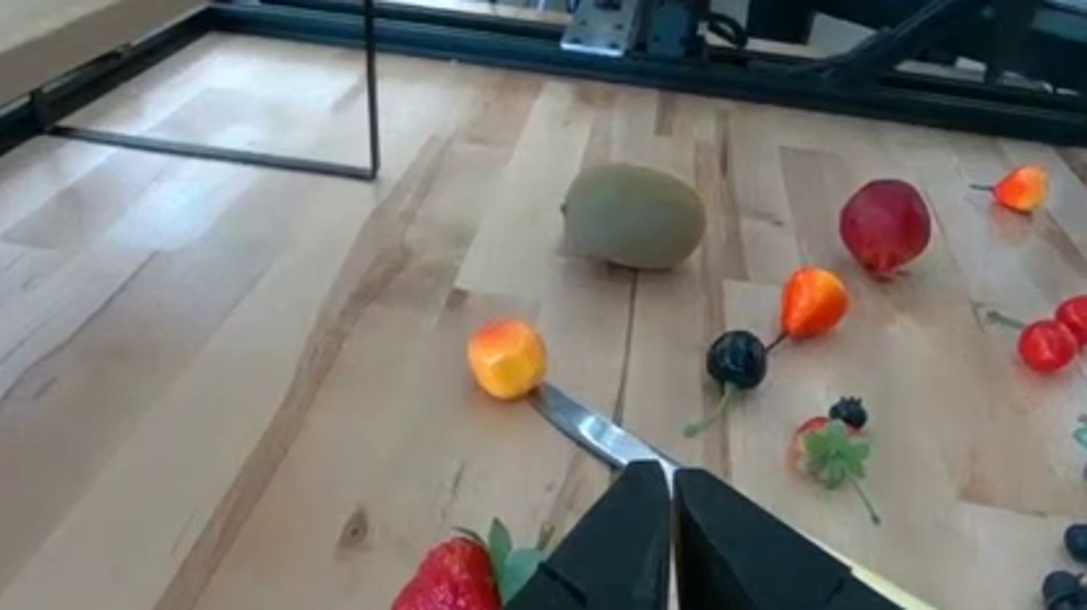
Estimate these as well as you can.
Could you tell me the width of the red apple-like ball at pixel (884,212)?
0.047 m
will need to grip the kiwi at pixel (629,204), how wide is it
0.071 m
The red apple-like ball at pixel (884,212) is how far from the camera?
0.442 m
